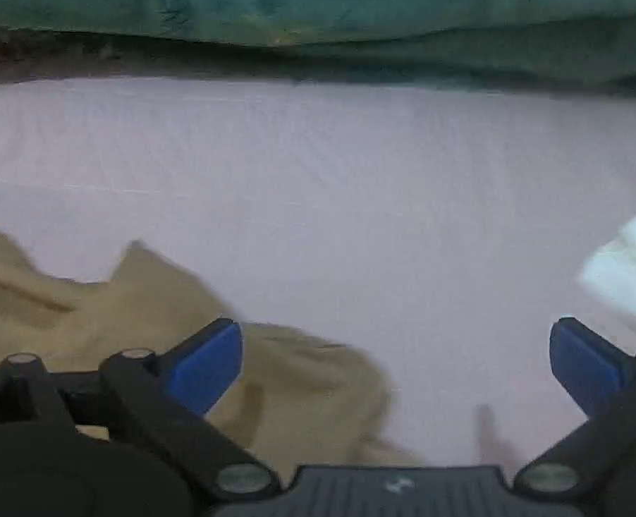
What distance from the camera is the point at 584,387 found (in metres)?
0.103

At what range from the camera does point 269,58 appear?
1.619ft

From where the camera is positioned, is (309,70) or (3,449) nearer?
(3,449)

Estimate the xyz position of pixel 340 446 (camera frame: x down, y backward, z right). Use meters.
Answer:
(0.074, -0.196, 0.007)

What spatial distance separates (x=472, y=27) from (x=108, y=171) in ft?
1.108

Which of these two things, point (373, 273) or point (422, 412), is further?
point (373, 273)

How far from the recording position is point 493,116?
0.455 meters

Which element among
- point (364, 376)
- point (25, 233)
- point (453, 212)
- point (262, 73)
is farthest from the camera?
point (262, 73)

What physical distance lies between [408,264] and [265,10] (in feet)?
0.779

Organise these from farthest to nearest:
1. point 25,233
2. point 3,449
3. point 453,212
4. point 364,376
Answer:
point 453,212
point 25,233
point 364,376
point 3,449

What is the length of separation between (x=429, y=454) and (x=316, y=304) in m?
0.104

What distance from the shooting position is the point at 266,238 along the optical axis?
12.70 inches

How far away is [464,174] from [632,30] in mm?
280

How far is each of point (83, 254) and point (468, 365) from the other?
9.16 inches

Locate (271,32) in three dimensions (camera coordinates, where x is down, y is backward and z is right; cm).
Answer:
(-18.5, -40.5, -4.3)

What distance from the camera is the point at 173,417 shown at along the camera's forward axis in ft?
0.249

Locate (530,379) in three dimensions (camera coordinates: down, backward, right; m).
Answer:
(0.067, -0.260, 0.112)

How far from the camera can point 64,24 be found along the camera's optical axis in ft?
1.246

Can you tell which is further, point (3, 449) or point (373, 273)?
point (373, 273)

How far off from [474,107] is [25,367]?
1.498ft

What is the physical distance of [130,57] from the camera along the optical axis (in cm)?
46.8

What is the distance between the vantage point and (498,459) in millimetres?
227

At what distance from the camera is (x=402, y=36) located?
16.84 inches
